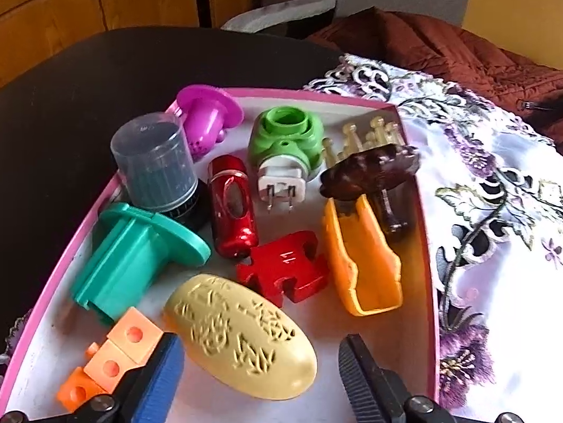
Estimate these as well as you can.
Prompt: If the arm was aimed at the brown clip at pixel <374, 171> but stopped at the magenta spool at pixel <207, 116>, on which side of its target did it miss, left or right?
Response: Left

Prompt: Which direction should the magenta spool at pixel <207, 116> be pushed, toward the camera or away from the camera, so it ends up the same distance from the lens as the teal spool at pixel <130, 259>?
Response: Toward the camera

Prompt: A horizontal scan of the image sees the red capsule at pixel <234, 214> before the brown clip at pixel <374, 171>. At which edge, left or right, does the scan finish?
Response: Right

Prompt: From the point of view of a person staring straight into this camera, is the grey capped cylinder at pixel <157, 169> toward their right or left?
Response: Right

